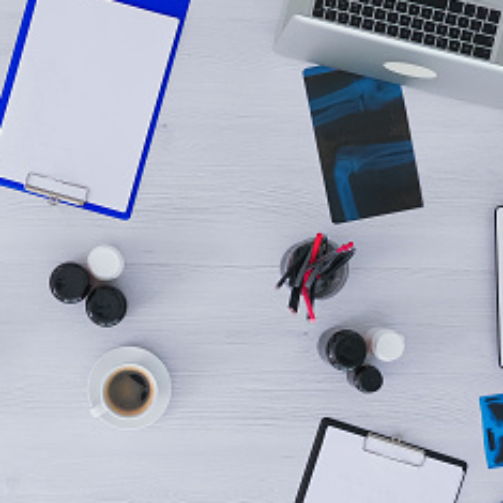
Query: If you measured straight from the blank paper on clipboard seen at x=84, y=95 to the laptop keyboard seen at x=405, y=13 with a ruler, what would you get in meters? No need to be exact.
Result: 0.5 m.
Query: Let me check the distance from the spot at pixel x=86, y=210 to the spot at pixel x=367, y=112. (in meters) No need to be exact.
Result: 0.5 m.
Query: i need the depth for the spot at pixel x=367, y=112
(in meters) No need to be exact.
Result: 1.6 m.
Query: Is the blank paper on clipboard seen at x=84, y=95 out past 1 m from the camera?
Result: Yep.
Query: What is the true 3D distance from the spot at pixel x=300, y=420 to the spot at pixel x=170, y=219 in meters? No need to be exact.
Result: 0.4 m.
